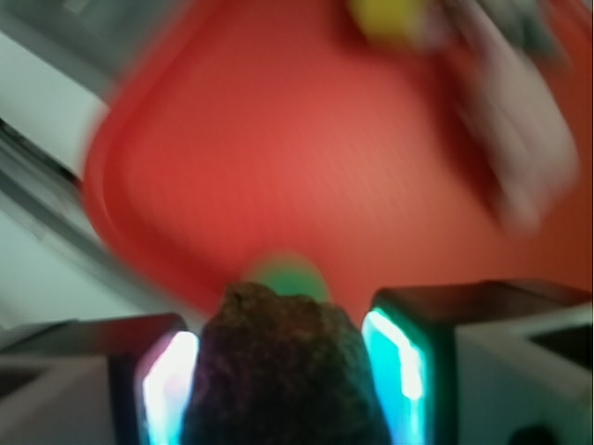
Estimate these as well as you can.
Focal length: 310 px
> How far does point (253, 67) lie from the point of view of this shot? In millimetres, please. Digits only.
151
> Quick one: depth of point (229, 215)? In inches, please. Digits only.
6.0
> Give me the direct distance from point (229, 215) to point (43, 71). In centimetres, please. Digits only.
13.0
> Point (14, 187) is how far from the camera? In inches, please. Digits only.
5.9
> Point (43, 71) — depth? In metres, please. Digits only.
0.152
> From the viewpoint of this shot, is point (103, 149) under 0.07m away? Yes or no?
No
